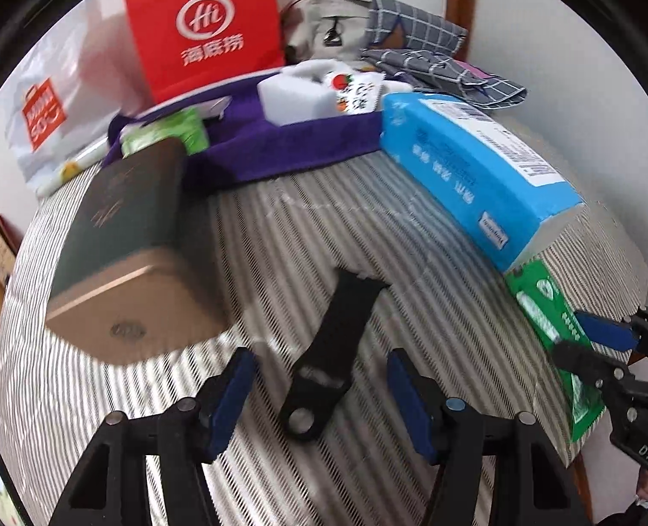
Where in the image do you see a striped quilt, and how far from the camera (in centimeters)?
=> <409, 253>, 15.6 centimetres
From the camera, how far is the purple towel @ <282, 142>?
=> around 18.2 centimetres
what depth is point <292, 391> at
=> around 11.1 centimetres
